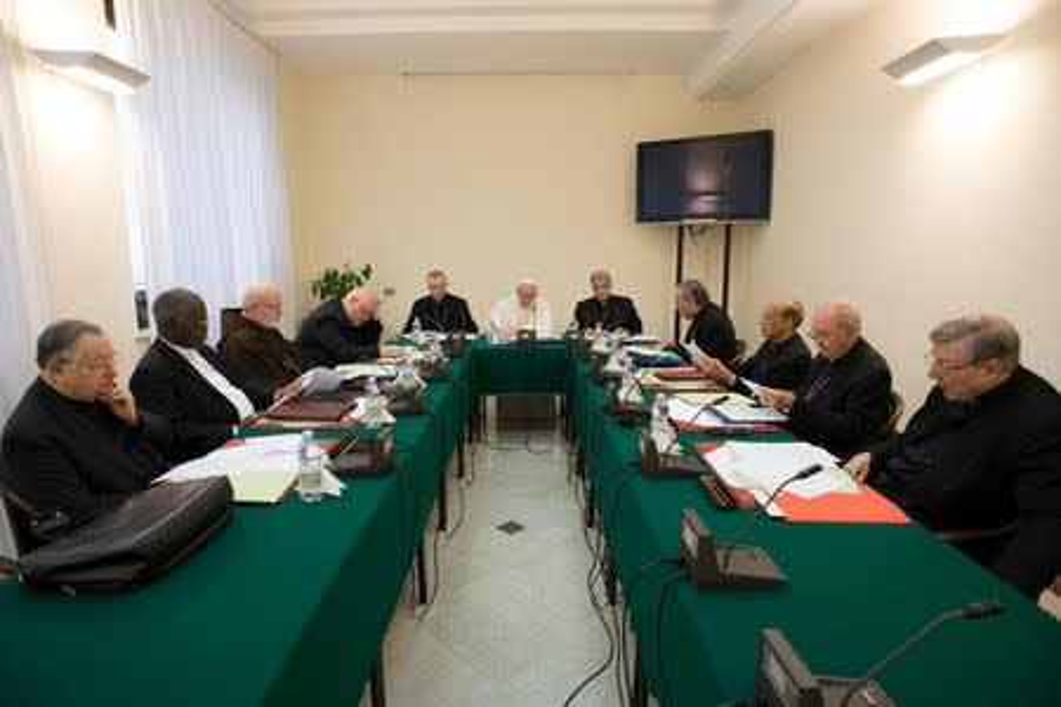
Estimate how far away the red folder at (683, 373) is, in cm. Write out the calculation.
Edges: (656, 375), (702, 372)
Actual size ~ 23.0 cm
Apparent size = sqrt((702 - 656)**2 + (375 - 372)**2) = 46 px
Focal length ~ 620 px
Distance = focal length * actual size / apparent size = 620 * 23.0 / 46 = 310.0 cm
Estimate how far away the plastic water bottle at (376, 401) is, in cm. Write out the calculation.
Edges: (375, 376), (370, 426)
Actual size ~ 17.6 cm
Apparent size = sqrt((375 - 370)**2 + (426 - 376)**2) = 50 px
Distance = focal length * actual size / apparent size = 620 * 17.6 / 50 = 218.2 cm
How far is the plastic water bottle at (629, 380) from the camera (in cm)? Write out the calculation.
Edges: (627, 357), (639, 403)
Actual size ~ 20.2 cm
Apparent size = sqrt((639 - 627)**2 + (403 - 357)**2) = 48 px
Distance = focal length * actual size / apparent size = 620 * 20.2 / 48 = 260.9 cm
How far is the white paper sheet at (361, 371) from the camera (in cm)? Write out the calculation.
Edges: (334, 370), (396, 367)
Actual size ~ 30.6 cm
Apparent size = sqrt((396 - 334)**2 + (370 - 367)**2) = 62 px
Distance = focal length * actual size / apparent size = 620 * 30.6 / 62 = 306.0 cm
